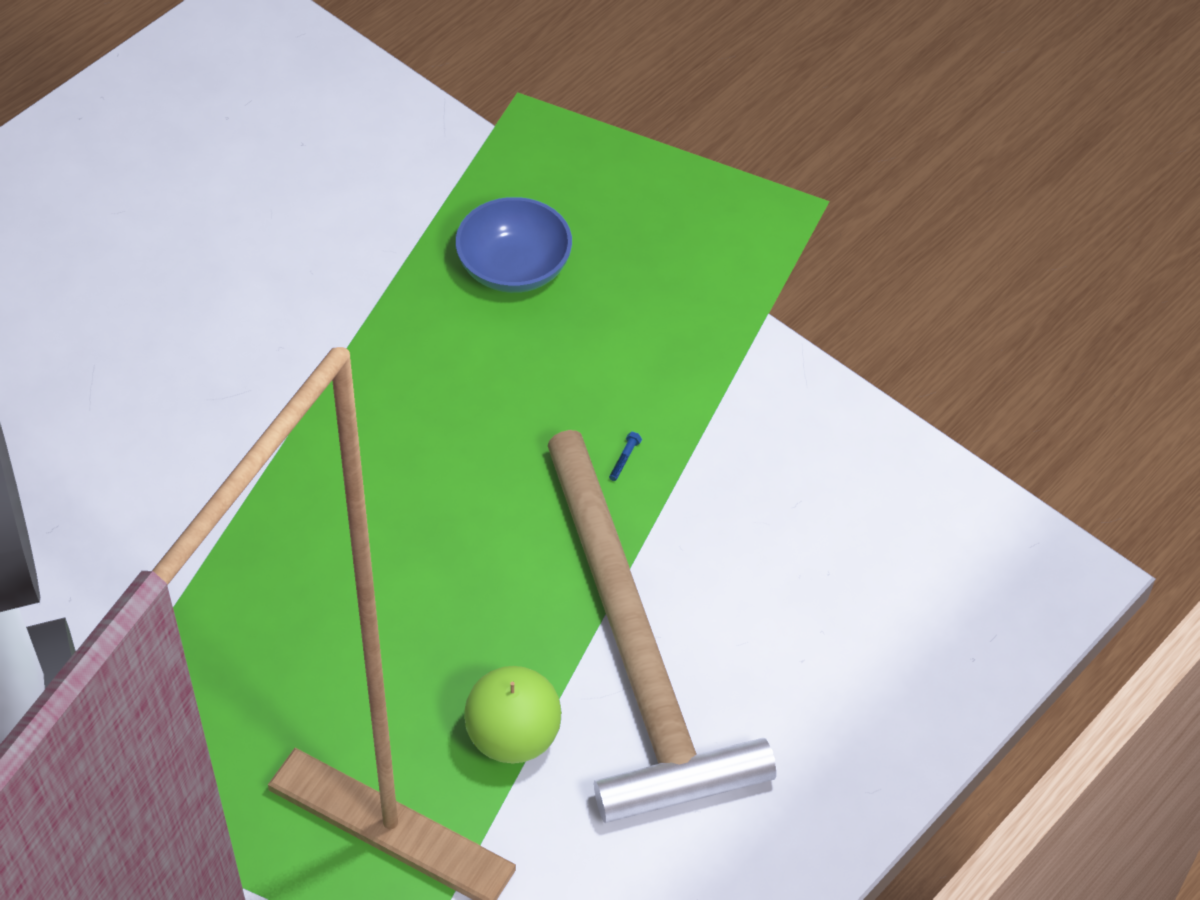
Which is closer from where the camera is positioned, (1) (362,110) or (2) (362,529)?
(2) (362,529)

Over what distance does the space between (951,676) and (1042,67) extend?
1.704 m

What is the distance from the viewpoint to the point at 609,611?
155.7 cm

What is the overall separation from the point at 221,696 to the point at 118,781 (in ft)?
1.575

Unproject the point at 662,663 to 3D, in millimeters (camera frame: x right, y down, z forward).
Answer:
(40, 136, 1534)

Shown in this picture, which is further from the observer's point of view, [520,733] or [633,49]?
[633,49]

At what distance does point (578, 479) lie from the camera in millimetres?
1610

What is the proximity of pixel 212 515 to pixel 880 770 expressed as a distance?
609 millimetres

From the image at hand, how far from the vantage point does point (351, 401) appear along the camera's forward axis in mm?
1124

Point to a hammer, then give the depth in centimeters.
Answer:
(645, 667), 152.6 centimeters

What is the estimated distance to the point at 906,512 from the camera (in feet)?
5.351

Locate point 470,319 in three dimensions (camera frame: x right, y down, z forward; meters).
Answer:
(-0.092, -0.093, 1.721)

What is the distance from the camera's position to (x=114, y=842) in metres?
1.081

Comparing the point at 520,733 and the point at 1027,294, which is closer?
the point at 520,733

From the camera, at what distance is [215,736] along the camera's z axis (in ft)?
4.986

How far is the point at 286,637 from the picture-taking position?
5.129 feet

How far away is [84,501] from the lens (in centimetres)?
162.3

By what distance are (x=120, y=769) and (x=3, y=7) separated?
7.422 feet
